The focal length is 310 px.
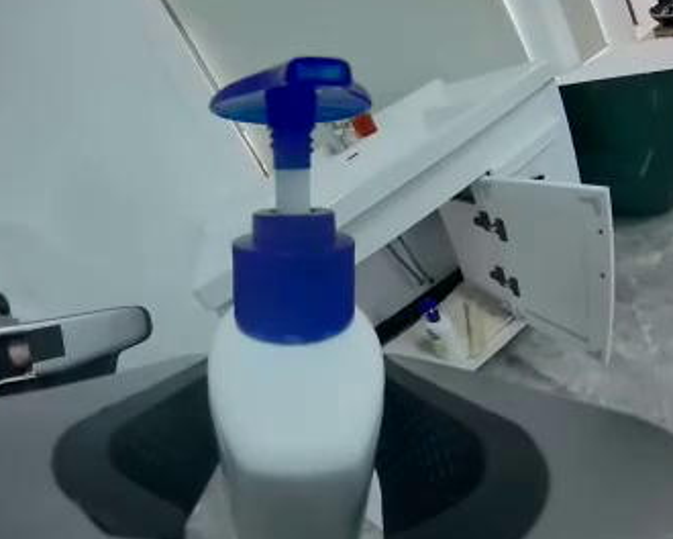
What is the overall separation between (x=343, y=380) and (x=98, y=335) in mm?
163

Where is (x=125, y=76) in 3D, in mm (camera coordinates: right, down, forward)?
(-644, -560, 687)

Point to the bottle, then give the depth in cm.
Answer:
(294, 452), 8.4 cm

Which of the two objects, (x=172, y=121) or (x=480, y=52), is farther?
(x=480, y=52)

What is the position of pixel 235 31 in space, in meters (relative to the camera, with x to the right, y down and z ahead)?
(-0.349, -0.823, 0.838)

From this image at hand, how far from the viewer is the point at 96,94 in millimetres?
674

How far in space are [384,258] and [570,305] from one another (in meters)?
0.672

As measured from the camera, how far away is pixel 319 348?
0.280 feet

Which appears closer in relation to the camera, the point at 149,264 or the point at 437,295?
the point at 149,264

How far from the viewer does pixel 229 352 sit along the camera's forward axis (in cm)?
8.8

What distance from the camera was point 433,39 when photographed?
43.50 inches

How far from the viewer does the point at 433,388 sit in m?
0.084

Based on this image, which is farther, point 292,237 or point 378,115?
point 378,115

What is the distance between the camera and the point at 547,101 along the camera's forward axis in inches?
25.79

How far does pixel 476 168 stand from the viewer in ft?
2.085

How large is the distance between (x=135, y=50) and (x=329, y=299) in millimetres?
1067

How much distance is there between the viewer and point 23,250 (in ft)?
2.402

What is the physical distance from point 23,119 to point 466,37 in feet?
6.050
